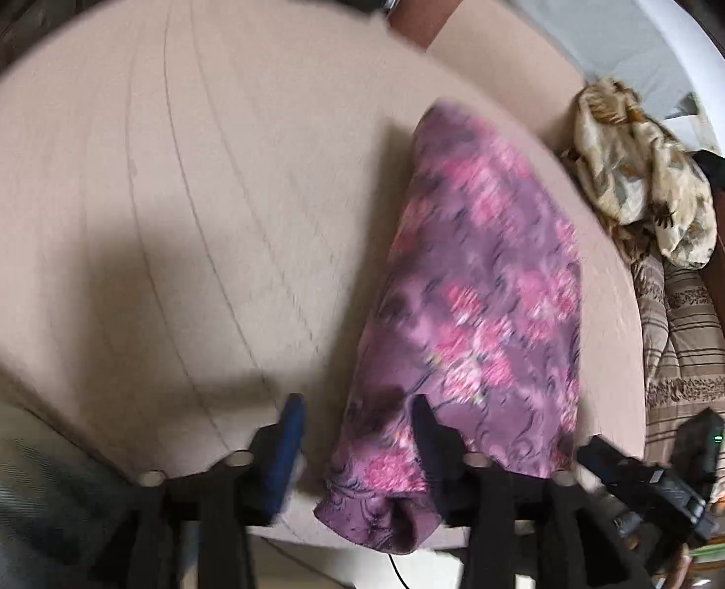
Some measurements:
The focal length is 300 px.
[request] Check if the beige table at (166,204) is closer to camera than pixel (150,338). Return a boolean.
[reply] false
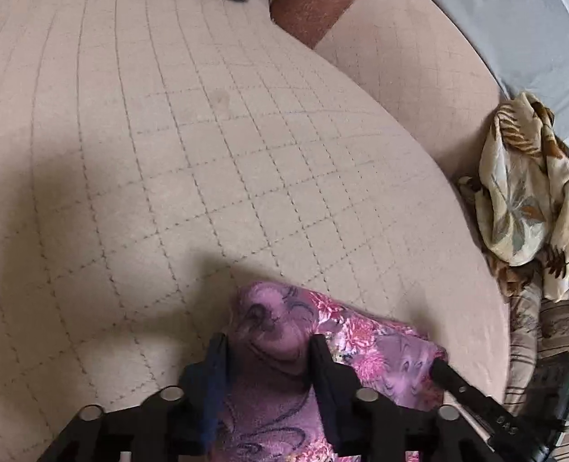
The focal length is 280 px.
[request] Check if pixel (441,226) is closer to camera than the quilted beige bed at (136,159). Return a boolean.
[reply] false
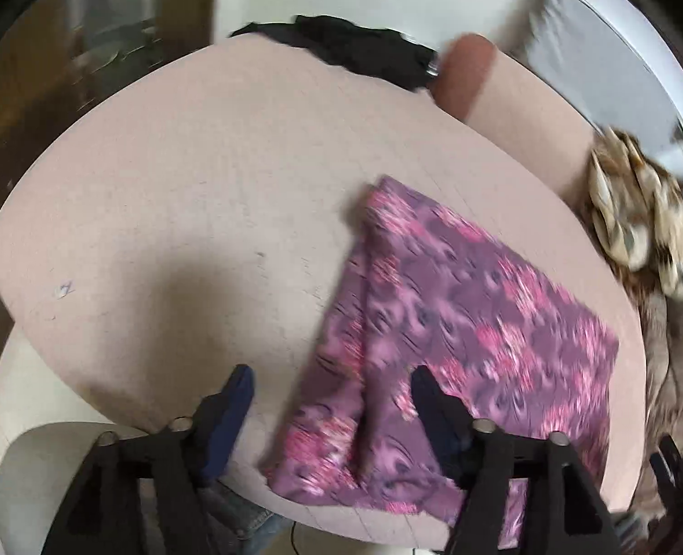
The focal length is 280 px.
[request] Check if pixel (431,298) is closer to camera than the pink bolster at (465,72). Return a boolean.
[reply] true
